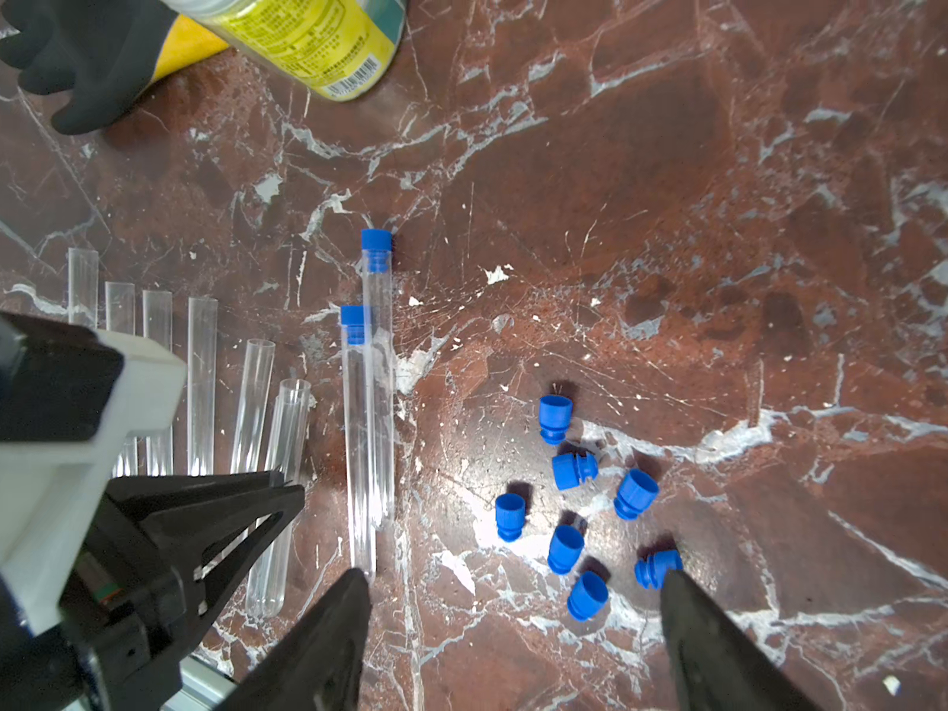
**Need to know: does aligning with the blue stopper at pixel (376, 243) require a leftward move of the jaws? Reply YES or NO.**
YES.

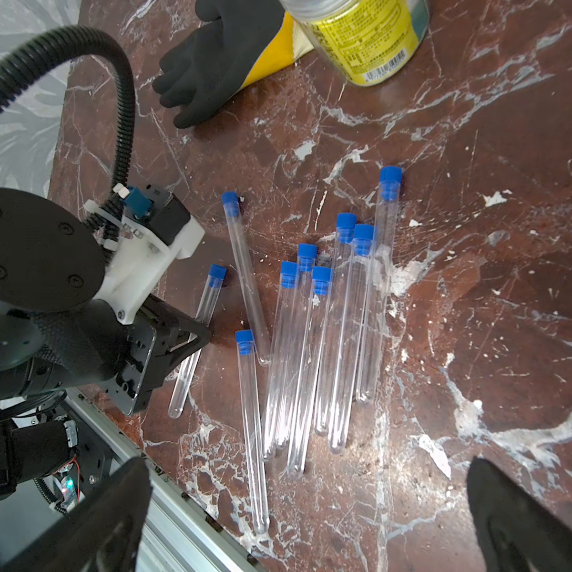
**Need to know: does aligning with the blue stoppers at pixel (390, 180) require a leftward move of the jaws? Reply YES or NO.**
NO.

